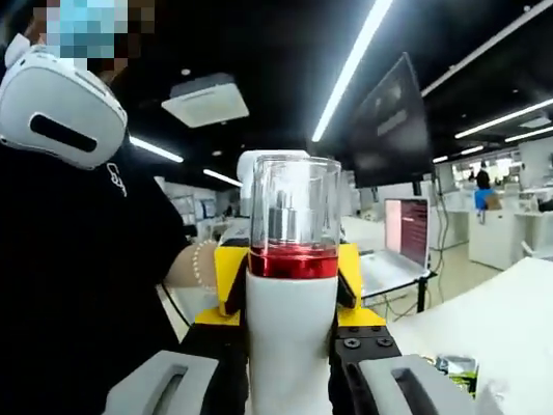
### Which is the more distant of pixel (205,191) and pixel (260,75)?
pixel (205,191)

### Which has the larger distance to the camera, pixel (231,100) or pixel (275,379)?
pixel (231,100)

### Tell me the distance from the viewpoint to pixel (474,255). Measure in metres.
approx. 2.0 m

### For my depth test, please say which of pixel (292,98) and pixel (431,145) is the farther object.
pixel (292,98)

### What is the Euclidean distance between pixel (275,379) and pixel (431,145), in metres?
approx. 0.6 m

